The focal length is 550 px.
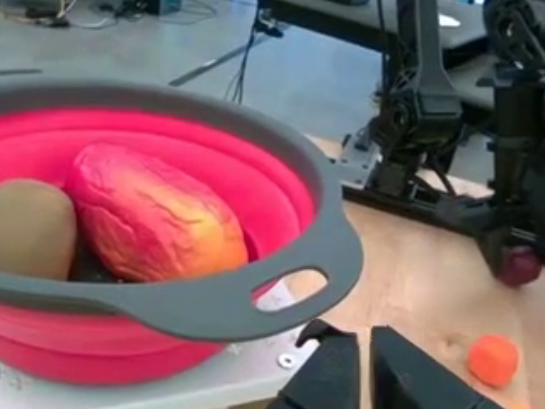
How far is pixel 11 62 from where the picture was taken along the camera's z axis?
342.3 centimetres

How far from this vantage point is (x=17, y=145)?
0.30 metres

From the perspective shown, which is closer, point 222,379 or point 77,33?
point 222,379

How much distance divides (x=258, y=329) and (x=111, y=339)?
0.210 feet

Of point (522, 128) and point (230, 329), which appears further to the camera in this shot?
point (522, 128)

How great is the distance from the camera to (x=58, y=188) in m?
0.28

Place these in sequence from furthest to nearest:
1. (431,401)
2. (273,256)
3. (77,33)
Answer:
(77,33) > (273,256) > (431,401)

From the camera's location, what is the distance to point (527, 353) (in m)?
0.51

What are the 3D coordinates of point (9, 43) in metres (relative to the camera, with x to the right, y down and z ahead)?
(-1.661, -1.012, 3.685)

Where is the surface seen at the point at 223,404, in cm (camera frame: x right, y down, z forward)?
(-2.2, 9.2, 24.9)

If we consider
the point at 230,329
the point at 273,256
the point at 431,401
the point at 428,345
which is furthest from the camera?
the point at 428,345

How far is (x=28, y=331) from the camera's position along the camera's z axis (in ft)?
0.64

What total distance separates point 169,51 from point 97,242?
157.20 inches

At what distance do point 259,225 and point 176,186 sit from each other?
0.05m

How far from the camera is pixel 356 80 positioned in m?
4.17

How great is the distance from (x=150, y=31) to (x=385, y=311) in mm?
4313

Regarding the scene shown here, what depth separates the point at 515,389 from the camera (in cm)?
46.0

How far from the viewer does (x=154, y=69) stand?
12.208 feet

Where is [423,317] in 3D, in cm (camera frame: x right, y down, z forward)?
(15.0, 11.3, 53.2)

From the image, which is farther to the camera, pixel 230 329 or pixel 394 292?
pixel 394 292

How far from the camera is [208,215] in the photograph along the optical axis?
0.878 feet

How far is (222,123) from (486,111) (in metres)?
0.80

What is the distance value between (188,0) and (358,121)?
2833 millimetres
